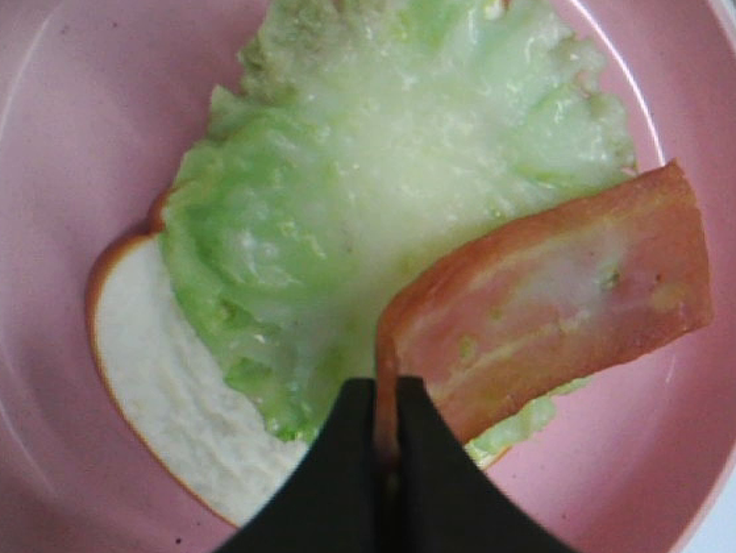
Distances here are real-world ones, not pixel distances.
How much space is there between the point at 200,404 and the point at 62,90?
7.7 centimetres

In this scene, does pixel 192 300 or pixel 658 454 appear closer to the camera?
pixel 192 300

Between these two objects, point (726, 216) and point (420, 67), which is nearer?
point (420, 67)

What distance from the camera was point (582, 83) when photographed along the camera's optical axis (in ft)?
0.521

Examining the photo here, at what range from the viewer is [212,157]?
137 millimetres

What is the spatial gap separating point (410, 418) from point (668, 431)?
115 mm

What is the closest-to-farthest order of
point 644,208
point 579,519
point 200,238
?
point 200,238 < point 644,208 < point 579,519

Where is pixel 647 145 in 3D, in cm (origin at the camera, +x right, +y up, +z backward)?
(7.7, 3.6, -17.9)

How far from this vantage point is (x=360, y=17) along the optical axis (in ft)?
0.468

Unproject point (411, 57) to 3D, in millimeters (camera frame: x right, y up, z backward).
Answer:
(10, 50, -146)

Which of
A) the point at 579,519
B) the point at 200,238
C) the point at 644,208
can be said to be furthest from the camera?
the point at 579,519

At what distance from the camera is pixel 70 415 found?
0.499 ft

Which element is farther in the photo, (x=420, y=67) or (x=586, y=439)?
(x=586, y=439)

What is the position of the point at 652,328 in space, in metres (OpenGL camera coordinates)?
(0.070, -0.013, -0.161)

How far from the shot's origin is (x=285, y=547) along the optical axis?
0.069 metres

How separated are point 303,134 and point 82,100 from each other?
0.052 metres

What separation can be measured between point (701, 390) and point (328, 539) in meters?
0.146

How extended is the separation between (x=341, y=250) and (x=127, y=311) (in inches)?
1.85

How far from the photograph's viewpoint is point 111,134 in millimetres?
151

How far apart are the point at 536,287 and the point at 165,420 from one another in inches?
3.44

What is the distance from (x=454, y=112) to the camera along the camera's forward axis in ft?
0.489

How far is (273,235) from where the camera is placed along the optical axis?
0.458 feet

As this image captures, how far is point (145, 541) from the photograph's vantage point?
0.520ft
